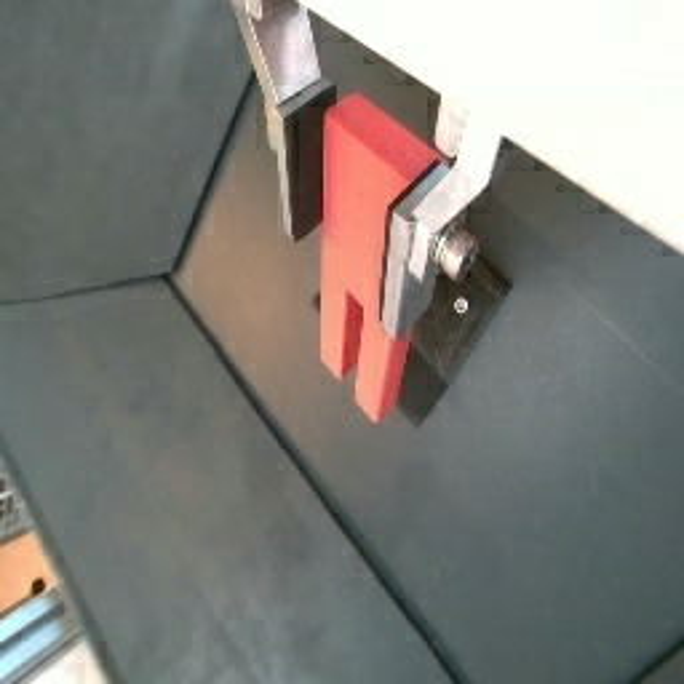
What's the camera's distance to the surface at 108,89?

I'd say 393 mm.

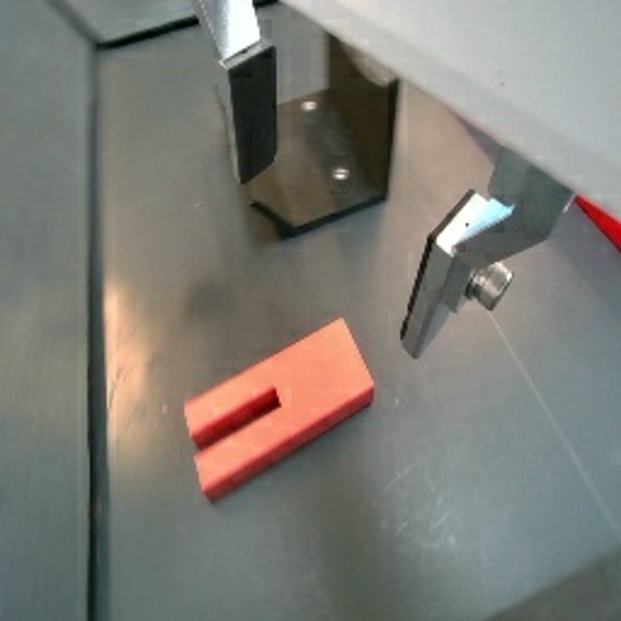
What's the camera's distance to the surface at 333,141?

I'd say 320 mm.

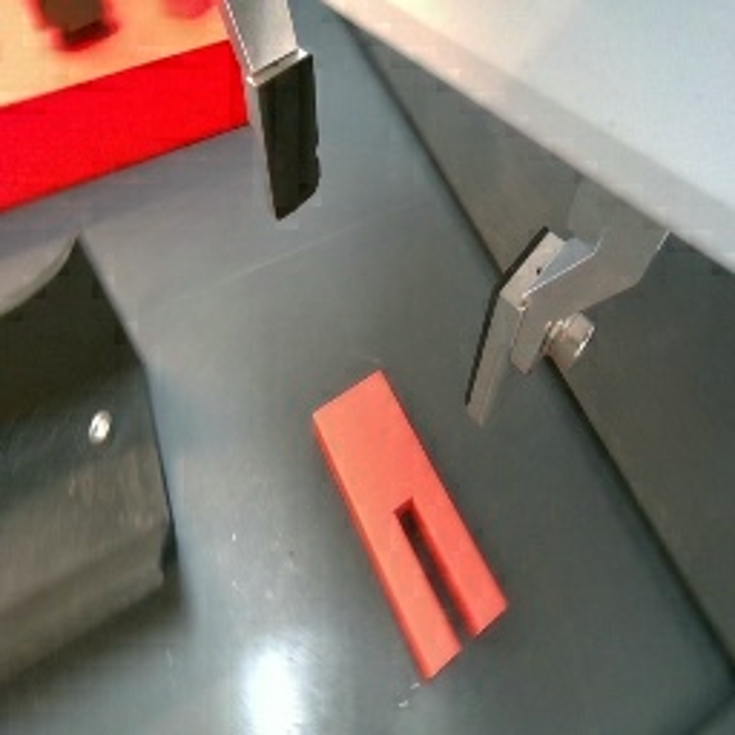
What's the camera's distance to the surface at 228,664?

I'd say 187 mm.

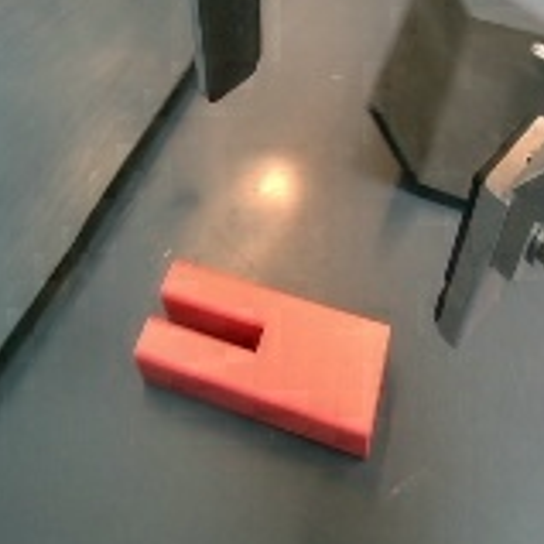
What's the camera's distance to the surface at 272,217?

I'd say 276 mm.

